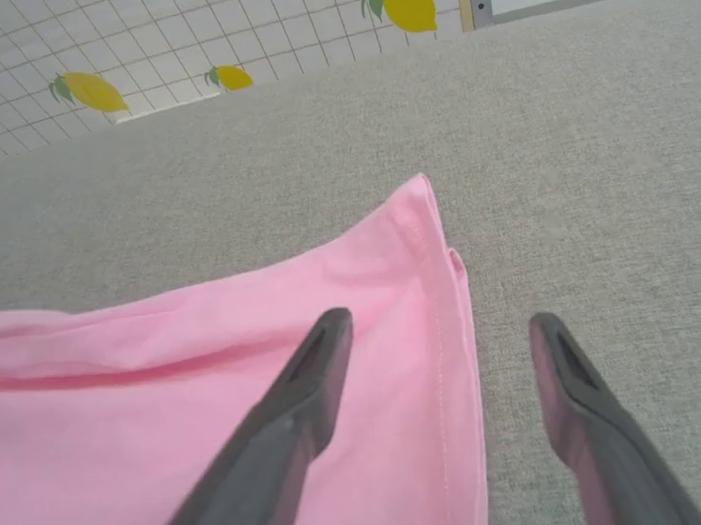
far object pixel (570, 360) vs pixel (470, 268)	pixel (470, 268)
pixel (47, 103) depth value	95.3 cm
pixel (302, 401) depth estimate	8.1 cm
pixel (302, 401) → pixel (570, 360) length	5.2 cm
pixel (290, 160) camera depth	27.5 cm
Euclidean pixel (290, 160)–pixel (74, 293)	12.9 cm
farthest of pixel (232, 384) and pixel (74, 293)	pixel (74, 293)
